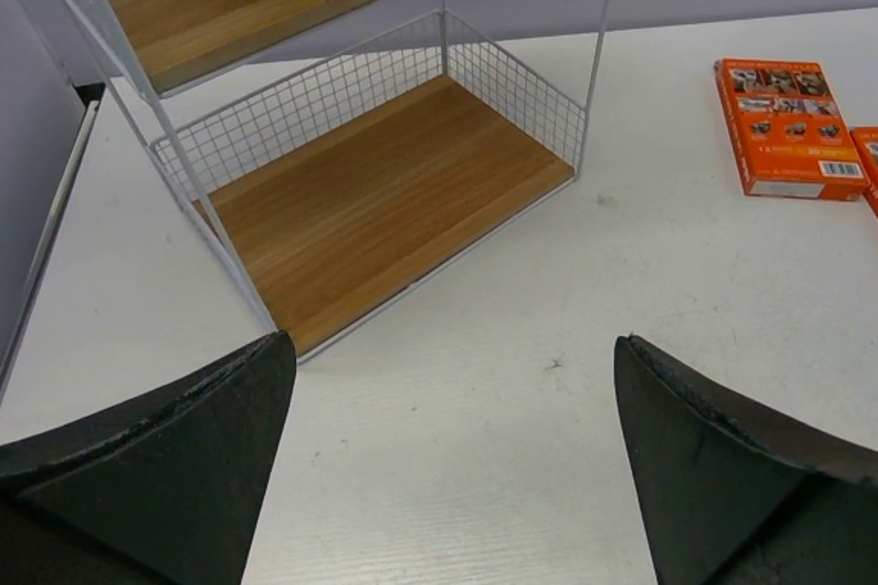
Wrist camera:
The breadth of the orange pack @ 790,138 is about 10.7 centimetres.
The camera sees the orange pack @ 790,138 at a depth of 54.3 centimetres.
